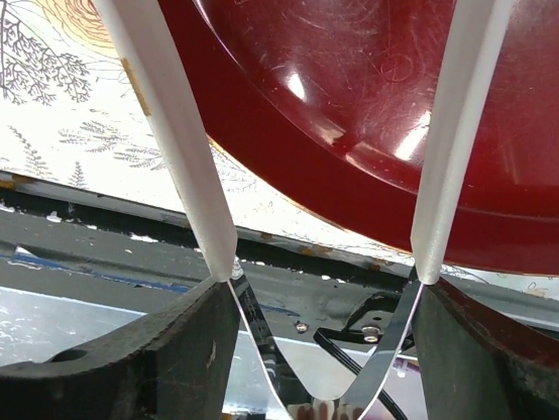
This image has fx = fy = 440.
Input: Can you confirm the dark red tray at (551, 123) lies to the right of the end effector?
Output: Yes
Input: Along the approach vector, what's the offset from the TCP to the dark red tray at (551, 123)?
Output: 4.0 cm more.
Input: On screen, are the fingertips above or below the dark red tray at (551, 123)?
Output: In the shot, the fingertips are below the dark red tray at (551, 123).
